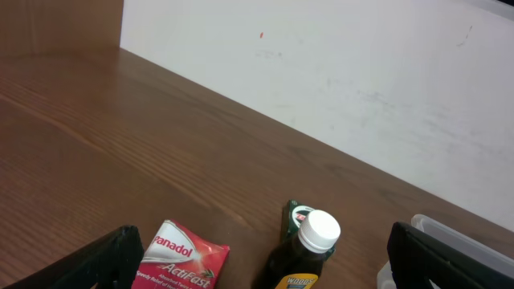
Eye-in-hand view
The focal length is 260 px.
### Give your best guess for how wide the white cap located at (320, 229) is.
0.029 m

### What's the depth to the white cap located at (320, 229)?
0.204 m

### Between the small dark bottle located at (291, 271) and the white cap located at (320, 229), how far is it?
0.046 m

